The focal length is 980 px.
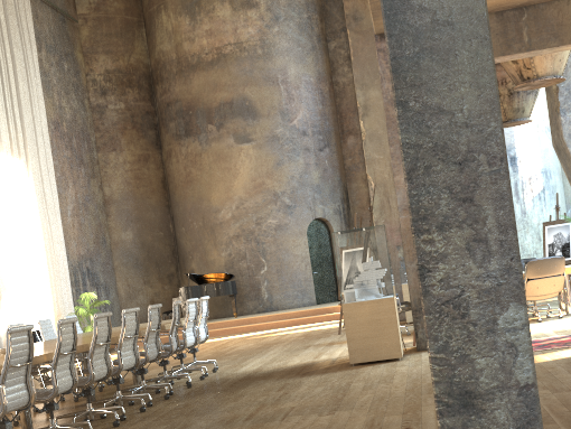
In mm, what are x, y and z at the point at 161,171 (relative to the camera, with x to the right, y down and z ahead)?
(-3522, -1193, 28083)

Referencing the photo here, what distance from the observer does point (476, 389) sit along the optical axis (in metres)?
4.36

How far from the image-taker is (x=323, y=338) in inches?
666

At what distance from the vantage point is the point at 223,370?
1313cm

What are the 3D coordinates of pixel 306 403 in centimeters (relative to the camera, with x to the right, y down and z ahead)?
(18, 163, 838)

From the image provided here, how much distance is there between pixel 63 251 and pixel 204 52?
7.08m

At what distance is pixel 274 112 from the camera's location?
26226 mm

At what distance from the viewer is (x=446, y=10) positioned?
14.6ft

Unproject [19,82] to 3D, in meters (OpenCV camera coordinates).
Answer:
(-5.82, -2.88, 21.64)

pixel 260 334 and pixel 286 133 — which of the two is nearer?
pixel 260 334

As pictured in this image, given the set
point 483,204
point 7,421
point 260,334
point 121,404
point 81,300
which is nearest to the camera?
point 483,204

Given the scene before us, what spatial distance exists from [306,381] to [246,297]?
15.7 meters

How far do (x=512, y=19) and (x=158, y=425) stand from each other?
6669 millimetres

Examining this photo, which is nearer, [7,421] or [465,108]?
[465,108]

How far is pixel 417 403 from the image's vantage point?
7494mm

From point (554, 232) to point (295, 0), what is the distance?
392 inches

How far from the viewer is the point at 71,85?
1008 inches

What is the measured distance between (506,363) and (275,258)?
2157 cm

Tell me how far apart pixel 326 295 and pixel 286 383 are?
1621 centimetres

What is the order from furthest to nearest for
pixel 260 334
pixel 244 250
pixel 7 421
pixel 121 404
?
pixel 244 250 → pixel 260 334 → pixel 121 404 → pixel 7 421

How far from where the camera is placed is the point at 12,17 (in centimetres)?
2193

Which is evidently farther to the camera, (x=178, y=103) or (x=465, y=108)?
(x=178, y=103)

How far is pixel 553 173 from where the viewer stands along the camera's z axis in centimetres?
2623
